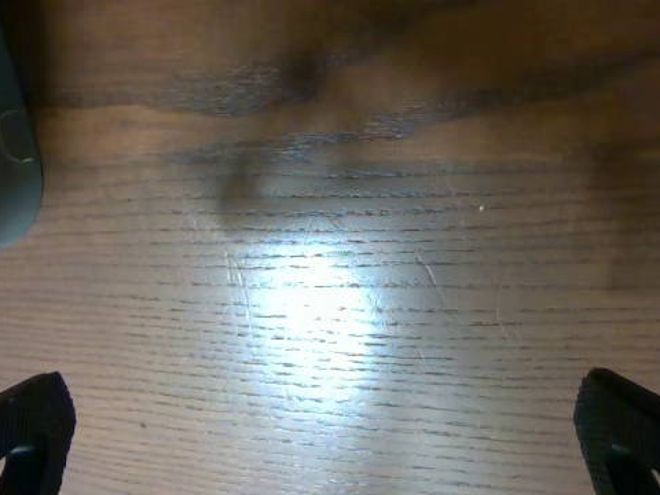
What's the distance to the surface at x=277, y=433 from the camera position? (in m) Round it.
~0.17 metres
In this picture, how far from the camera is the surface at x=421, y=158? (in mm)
~115 millimetres
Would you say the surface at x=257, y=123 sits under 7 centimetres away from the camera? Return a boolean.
false
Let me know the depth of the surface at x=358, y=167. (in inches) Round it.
~5 inches
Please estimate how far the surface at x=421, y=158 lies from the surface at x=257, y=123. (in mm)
~45 millimetres
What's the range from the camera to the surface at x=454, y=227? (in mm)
~120 millimetres
